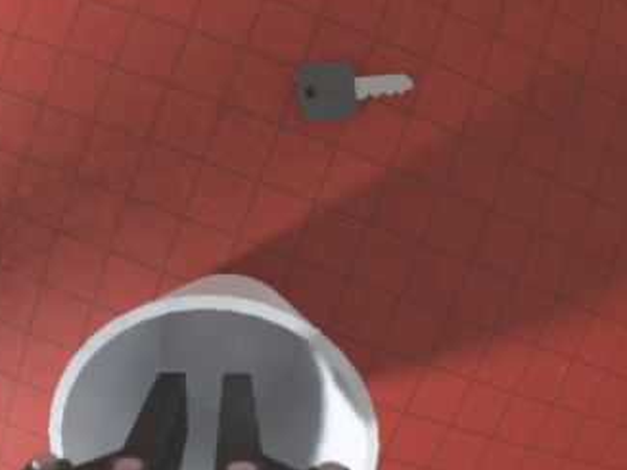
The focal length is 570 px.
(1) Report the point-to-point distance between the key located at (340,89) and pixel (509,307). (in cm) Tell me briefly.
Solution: I get 10.8 cm.
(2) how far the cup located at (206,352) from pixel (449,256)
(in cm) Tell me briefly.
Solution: roughly 9.9 cm
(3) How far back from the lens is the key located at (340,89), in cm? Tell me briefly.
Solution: Around 20.0 cm.
